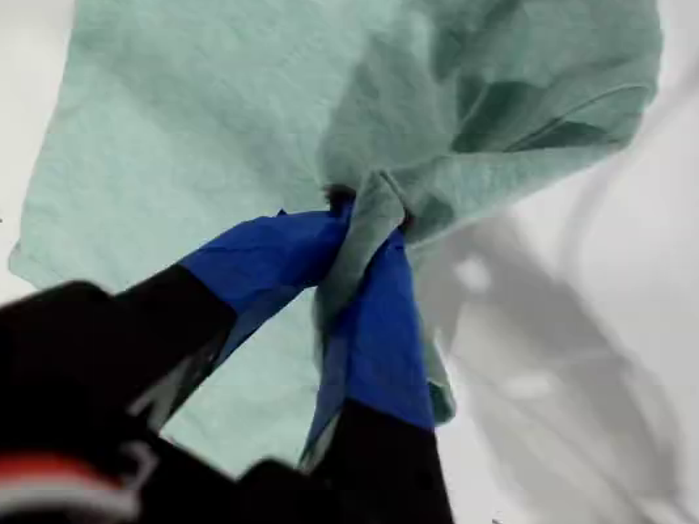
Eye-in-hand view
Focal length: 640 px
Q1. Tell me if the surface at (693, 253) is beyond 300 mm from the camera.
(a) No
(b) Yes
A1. a

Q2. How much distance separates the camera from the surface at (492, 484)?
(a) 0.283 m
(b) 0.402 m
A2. a

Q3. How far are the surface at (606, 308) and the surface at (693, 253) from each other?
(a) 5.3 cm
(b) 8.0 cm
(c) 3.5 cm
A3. c

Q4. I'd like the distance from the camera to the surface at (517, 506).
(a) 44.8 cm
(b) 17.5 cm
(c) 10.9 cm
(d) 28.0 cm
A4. d

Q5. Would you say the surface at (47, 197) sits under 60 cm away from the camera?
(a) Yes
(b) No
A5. a

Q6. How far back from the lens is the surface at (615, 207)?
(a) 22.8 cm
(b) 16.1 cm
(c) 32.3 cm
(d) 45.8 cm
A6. a

